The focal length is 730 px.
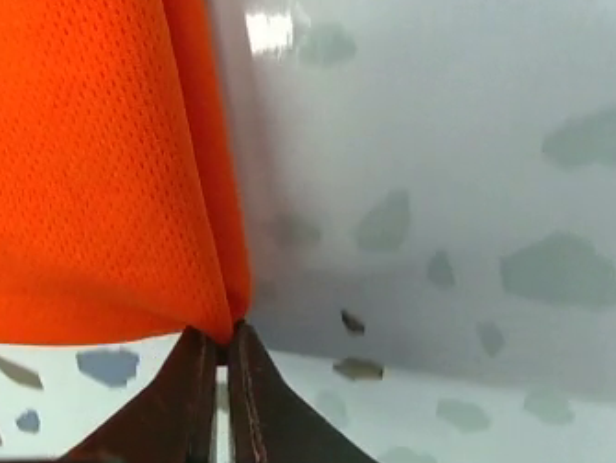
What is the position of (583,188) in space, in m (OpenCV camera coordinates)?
(0.042, -0.007, 0.117)

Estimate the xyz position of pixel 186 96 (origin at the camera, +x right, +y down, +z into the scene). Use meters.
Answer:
(-0.019, -0.021, 0.111)

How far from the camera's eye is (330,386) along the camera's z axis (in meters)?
0.154

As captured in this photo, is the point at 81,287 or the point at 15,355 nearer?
the point at 81,287

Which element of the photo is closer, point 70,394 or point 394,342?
point 394,342

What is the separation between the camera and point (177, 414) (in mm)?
94

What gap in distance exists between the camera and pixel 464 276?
0.430 ft

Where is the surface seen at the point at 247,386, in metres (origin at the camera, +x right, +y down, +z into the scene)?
(-0.009, 0.023, 0.106)

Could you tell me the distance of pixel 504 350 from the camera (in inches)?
5.42

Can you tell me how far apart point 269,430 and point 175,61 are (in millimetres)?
56

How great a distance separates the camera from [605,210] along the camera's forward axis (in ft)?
0.386

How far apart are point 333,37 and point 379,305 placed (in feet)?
0.171

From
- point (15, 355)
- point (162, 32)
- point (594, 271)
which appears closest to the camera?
point (162, 32)

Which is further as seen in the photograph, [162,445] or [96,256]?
[96,256]

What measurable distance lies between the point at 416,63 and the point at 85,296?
0.071 metres

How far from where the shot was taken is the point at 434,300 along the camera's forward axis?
135mm

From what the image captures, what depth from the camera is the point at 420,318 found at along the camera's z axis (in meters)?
0.138

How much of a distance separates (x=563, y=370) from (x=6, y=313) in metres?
0.107

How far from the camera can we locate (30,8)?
102 mm

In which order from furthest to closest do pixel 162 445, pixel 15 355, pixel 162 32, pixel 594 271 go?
pixel 15 355 > pixel 594 271 > pixel 162 32 > pixel 162 445

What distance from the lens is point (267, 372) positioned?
11.4cm

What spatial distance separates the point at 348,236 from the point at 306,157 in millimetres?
17

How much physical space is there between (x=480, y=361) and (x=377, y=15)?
0.068 metres
